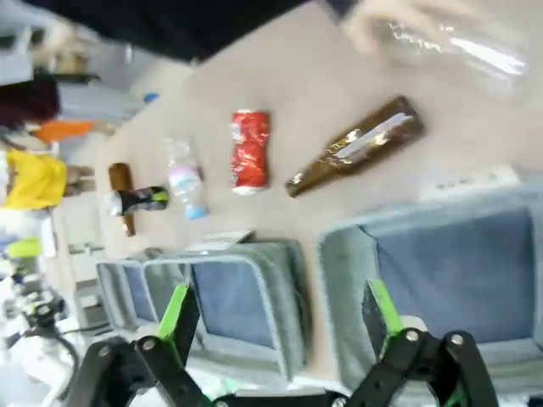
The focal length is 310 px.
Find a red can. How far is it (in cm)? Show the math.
Pixel: (250, 150)
Opposite edges: (250, 110), (250, 193)
Apparent span = 193 - 110 = 83 px
Actual span ~ 12.4 cm
Depth = focal length * actual span / apparent span = 310 * 12.4 / 83 = 46.3 cm
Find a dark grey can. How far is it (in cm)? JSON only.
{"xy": [140, 201], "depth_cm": 59.6}
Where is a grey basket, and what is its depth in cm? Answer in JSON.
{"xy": [347, 248], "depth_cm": 37.7}
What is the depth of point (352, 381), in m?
0.334
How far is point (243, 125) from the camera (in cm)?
44.0
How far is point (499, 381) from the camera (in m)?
0.231
